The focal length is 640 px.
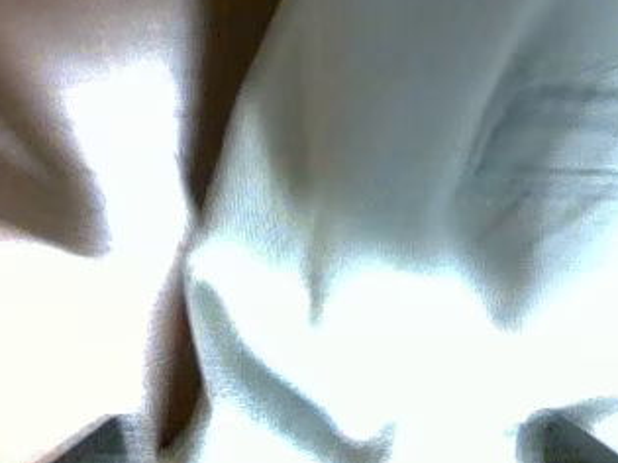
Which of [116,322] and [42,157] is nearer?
[42,157]

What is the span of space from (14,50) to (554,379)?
0.486ft

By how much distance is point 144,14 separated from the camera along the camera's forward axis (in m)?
0.093

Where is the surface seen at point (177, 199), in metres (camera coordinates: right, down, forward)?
(-0.023, -0.006, 0.112)

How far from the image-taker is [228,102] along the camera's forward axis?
0.104m

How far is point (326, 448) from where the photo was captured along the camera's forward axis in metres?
0.158

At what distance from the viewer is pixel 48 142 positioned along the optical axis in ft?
0.329

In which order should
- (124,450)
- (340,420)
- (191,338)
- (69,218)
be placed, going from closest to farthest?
(124,450) < (69,218) < (191,338) < (340,420)

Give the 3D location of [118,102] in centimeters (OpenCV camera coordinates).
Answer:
(-2.9, -2.0, 10.0)

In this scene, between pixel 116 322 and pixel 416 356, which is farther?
pixel 416 356

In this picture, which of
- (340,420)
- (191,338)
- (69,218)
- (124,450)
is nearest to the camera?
(124,450)

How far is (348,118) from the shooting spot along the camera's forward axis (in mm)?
104

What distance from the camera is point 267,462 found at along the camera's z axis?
15.4 centimetres

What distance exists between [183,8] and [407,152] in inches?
1.69

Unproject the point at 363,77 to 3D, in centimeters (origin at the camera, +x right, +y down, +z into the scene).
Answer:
(0.9, -2.5, 10.1)

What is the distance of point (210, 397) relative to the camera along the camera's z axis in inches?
5.43

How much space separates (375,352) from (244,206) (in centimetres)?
5.1

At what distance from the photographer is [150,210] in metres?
0.112

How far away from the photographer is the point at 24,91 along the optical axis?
0.312 ft

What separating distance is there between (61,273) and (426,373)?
0.282 ft

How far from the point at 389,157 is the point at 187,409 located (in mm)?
73

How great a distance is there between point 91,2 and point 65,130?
0.067 feet

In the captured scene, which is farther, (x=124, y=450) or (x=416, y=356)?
(x=416, y=356)
